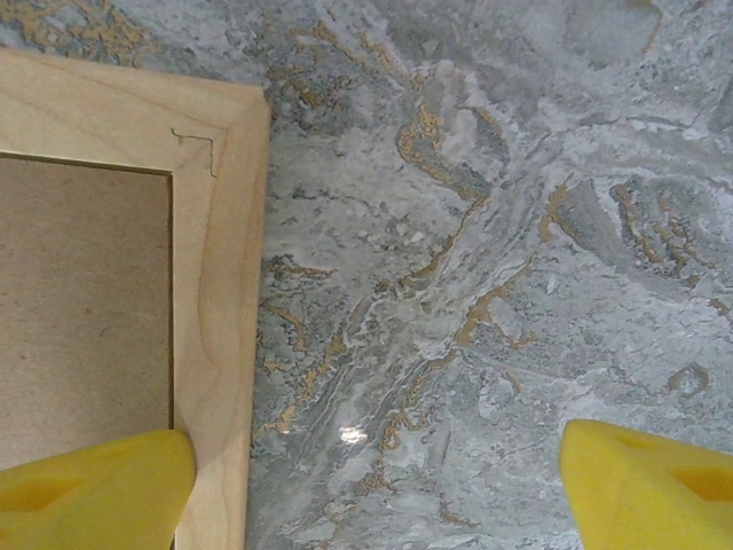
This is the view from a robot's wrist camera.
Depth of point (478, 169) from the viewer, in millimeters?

Somewhere near 99 mm.

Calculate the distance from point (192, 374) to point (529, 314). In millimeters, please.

Estimated: 81 mm.

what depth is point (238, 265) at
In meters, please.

0.082 m.

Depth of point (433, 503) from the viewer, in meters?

Approximately 0.130 m.

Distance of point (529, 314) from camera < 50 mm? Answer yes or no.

No.

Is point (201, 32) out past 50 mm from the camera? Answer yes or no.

Yes.

